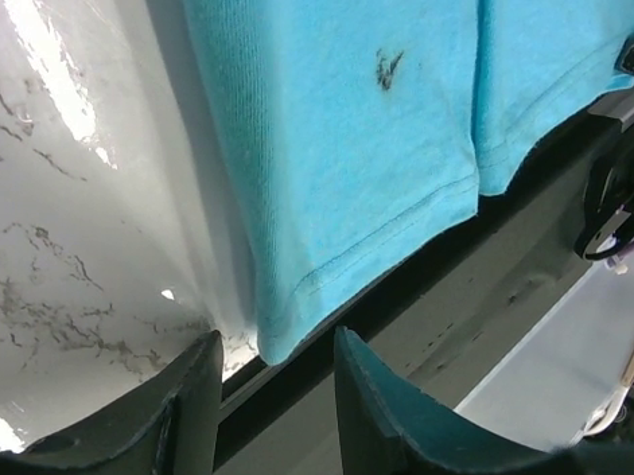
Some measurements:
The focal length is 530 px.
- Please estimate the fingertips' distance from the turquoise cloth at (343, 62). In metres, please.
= 0.076
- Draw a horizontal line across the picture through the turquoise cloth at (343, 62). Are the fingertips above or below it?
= below
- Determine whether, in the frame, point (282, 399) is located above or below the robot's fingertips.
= below
